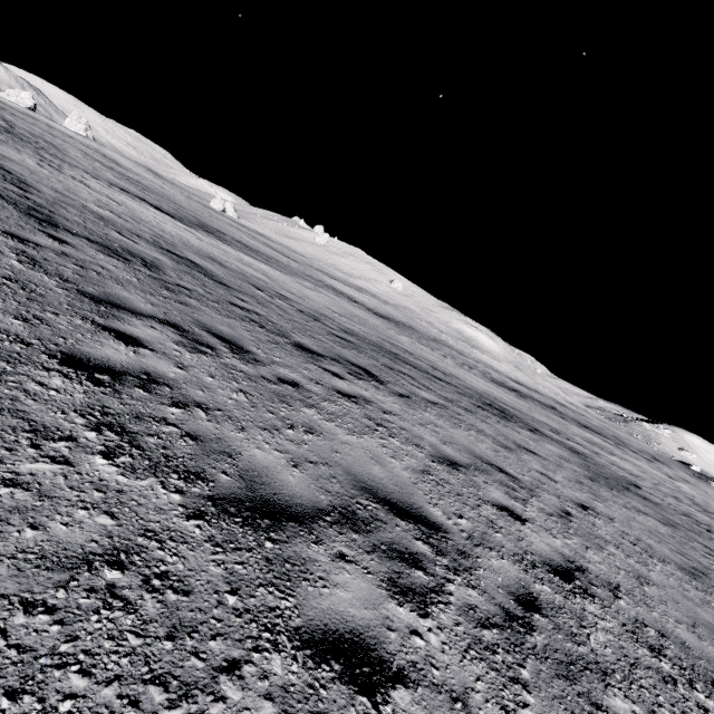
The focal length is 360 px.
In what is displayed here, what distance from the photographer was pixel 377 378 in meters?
9.37

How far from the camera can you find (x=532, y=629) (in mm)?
3139

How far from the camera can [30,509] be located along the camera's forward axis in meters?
1.90

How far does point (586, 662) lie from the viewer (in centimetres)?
310

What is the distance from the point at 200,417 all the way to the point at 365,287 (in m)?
73.1

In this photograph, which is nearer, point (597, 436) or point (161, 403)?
point (161, 403)

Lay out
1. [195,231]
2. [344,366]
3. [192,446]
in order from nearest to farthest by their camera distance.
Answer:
1. [192,446]
2. [344,366]
3. [195,231]

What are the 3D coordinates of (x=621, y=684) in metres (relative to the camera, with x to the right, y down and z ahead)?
(2.27, 2.81, 3.06)

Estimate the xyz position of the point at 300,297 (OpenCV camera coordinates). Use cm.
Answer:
(-274, -291, 1739)

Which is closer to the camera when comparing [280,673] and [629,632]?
[280,673]

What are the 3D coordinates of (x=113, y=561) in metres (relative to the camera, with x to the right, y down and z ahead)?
(-1.28, 1.07, 1.87)

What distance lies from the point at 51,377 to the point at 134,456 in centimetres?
112

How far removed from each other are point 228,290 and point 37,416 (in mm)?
8180

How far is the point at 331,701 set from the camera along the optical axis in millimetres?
1791

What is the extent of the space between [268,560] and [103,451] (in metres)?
1.40

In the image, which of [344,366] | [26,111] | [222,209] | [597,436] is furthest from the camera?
[222,209]

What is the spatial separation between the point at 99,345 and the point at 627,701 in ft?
19.2

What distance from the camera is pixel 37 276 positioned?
468 cm

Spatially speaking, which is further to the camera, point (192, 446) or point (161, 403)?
point (161, 403)

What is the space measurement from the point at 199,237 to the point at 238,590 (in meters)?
20.9

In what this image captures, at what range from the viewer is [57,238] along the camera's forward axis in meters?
6.70

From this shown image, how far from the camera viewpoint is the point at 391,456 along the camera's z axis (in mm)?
5098

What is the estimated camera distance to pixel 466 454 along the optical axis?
708 centimetres
